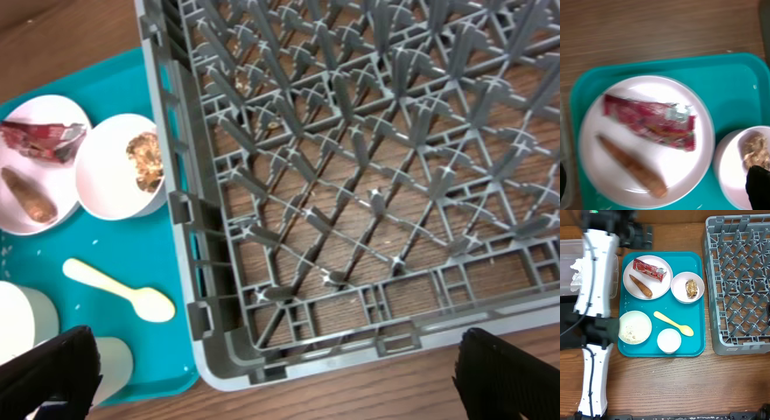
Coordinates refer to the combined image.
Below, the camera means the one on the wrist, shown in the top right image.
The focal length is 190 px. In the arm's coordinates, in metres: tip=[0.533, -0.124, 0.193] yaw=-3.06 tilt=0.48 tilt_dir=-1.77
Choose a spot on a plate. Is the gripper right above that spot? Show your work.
Plate: at (671, 164)
Going straight down, the gripper lands at: (638, 129)
Offset right in the image ≈ 0.051 m
Offset up in the image ≈ -0.054 m
Image right, in the arm's axes = (cos(yaw), sin(yaw)) = (cos(-3.06), sin(-3.06)) = (-0.997, -0.082)
Image up, in the arm's axes = (-sin(yaw), cos(yaw)) = (0.082, -0.997)
Move = offset right × image right + offset up × image up = 0.051 × (-0.997, -0.082) + (-0.054) × (0.082, -0.997) = (-0.055, 0.050) m
New position = tip + move = (0.533, -0.124) + (-0.055, 0.050) = (0.478, -0.074) m
Length of the move = √((-0.055)² + 0.050²) = 0.074 m
Lined up (within 0.02 m)? 0.074 ≥ 0.02, so no
